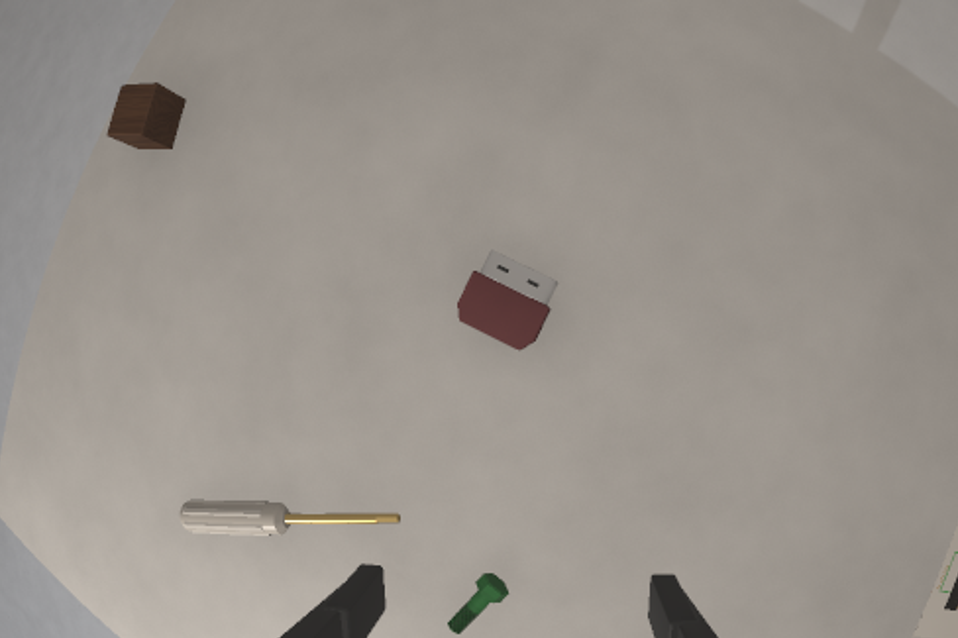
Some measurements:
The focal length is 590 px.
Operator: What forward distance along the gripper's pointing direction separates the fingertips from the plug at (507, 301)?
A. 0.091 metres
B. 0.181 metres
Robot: A
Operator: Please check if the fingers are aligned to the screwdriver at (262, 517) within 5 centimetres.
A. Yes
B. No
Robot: B
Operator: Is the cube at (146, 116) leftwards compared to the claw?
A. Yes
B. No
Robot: A
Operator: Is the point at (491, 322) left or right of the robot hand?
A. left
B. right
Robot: A
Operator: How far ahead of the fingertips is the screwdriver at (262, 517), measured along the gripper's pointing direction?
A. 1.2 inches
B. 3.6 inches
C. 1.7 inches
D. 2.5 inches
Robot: B
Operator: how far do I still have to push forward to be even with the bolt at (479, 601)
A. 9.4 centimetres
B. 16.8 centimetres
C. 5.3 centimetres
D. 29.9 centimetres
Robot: A
